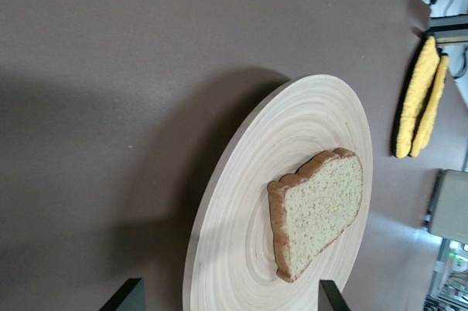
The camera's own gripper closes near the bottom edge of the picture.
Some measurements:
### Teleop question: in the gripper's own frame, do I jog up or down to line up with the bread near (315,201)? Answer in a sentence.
To aim directly at the bread near (315,201), the end effector must shift, in its own frame, up.

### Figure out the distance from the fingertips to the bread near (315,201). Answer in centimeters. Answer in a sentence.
Distance from the claw tips to the bread near (315,201) is estimated at 17.8 cm.

